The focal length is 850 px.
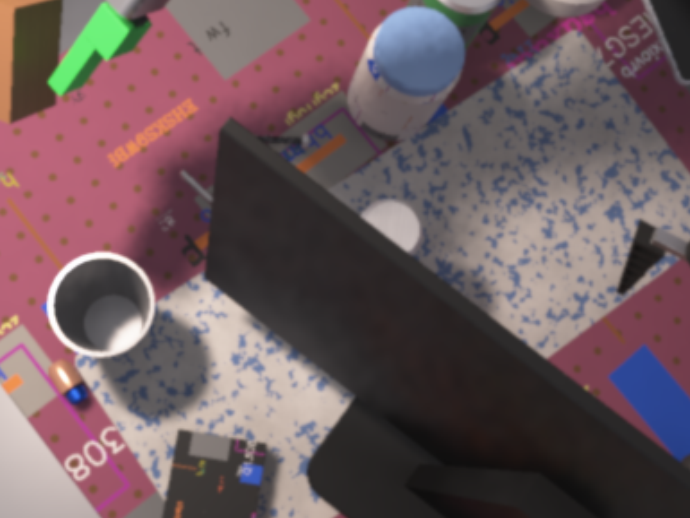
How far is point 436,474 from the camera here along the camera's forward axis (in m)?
0.709

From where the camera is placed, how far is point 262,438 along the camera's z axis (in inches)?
30.21

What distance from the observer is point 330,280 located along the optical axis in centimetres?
46.7

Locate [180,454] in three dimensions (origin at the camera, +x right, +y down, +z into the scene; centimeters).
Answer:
(-14.5, 17.0, 72.2)

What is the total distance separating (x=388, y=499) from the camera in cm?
76.7

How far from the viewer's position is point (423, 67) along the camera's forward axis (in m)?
0.744

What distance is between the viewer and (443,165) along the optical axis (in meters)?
0.858

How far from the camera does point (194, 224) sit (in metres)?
0.799

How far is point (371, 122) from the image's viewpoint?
32.27 inches

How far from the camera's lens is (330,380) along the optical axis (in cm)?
79.0

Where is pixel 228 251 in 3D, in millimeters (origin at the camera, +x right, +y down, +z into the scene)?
(-80, -5, 568)
